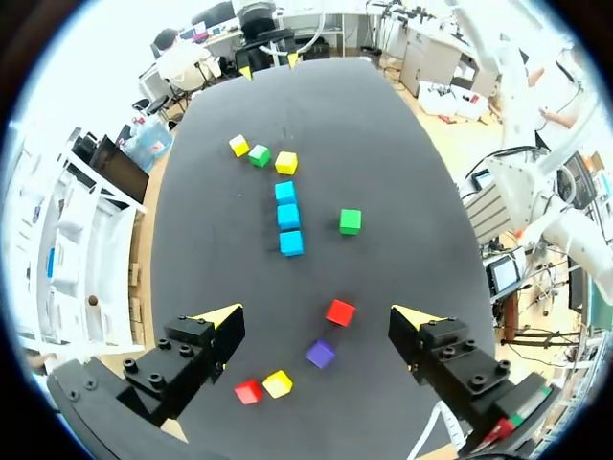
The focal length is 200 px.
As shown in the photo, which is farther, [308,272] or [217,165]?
[217,165]

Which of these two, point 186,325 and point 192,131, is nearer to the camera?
point 186,325

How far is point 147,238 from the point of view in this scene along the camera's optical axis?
47.26 inches

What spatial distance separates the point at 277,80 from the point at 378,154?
434mm

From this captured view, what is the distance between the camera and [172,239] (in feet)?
1.143

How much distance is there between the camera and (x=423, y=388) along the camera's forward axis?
0.231m

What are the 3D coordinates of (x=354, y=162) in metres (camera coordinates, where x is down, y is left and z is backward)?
(-0.142, -0.077, -0.375)

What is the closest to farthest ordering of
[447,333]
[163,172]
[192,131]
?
[447,333] → [192,131] → [163,172]

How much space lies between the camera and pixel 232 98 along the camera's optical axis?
493mm

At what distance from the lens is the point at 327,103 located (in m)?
0.442

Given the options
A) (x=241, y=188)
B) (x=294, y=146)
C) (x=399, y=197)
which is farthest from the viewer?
(x=294, y=146)

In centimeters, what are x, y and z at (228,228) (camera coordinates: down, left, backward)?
(-1.1, 16.1, -34.7)

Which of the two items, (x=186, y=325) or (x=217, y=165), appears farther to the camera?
(x=217, y=165)

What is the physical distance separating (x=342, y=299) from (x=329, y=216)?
0.457 feet

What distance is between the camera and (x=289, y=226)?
324 mm

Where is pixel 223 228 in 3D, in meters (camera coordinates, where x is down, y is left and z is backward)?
(-0.011, 0.171, -0.347)

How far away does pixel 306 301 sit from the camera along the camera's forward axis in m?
0.299

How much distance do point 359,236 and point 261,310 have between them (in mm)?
200

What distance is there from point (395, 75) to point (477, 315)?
8.517 feet

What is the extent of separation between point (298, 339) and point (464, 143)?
1989 mm

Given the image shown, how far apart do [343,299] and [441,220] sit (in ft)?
0.757

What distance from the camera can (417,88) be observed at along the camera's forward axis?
1.414 meters

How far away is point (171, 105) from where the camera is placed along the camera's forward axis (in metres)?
1.827
